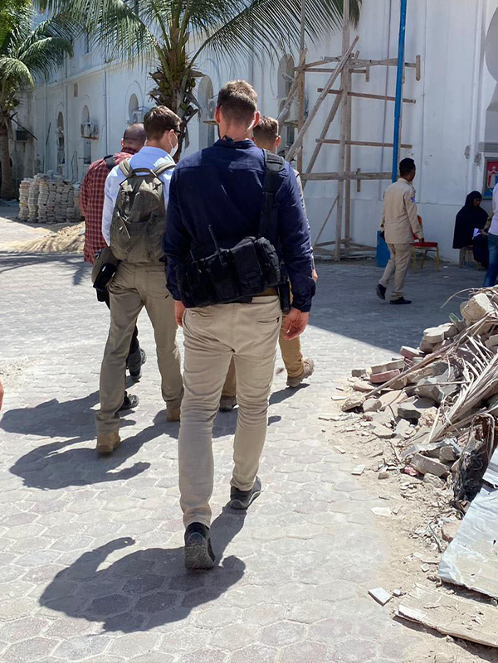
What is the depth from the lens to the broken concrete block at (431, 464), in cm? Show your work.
Edge pixels: (409, 460), (449, 472)
Physical size parallel to the image plane: about 24.3 cm
Size in the image = sqrt((449 - 409)^2 + (472 - 460)^2) = 42 px
Focal length: about 800 px
Distance from the camera = focal length * physical size / size in the image = 800 * 24.3 / 42 = 462.9 cm
